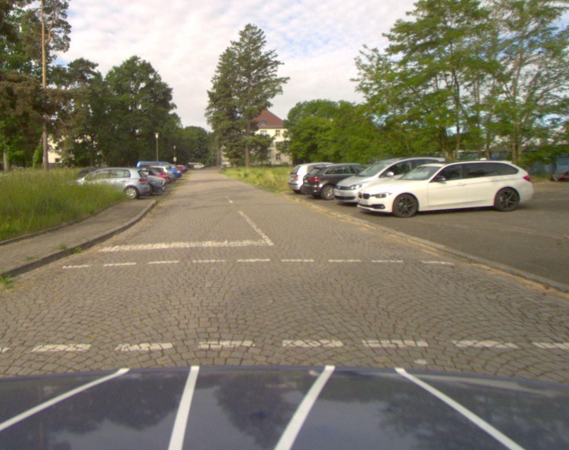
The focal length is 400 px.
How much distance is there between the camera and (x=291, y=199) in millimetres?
18651

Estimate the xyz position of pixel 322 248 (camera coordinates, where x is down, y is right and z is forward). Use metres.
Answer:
(0.43, 0.61, 8.19)

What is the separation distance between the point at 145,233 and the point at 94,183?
208 inches

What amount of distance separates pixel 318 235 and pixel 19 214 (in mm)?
6868

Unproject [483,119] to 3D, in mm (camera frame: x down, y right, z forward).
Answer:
(-5924, 10407, 24183)

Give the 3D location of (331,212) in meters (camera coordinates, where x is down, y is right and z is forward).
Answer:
(-0.46, 1.37, 13.99)

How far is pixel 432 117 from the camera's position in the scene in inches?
744

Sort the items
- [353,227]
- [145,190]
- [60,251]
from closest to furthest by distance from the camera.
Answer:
1. [60,251]
2. [353,227]
3. [145,190]

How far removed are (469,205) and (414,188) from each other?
1494 millimetres

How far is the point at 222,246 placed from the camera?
7977mm

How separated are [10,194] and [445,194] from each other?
1160 centimetres

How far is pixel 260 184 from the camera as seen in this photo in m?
28.3

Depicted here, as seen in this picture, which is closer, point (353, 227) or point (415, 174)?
point (353, 227)

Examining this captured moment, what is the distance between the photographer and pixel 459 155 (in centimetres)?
2290

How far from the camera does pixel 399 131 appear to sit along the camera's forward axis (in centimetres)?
2317

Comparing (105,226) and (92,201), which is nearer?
(105,226)

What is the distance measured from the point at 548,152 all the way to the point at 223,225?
19.7m

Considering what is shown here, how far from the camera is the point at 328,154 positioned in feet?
269

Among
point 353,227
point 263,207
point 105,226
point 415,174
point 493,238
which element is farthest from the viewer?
point 263,207

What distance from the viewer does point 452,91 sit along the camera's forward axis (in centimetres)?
2039

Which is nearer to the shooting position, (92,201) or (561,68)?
(92,201)

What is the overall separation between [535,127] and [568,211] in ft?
39.4

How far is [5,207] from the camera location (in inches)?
308
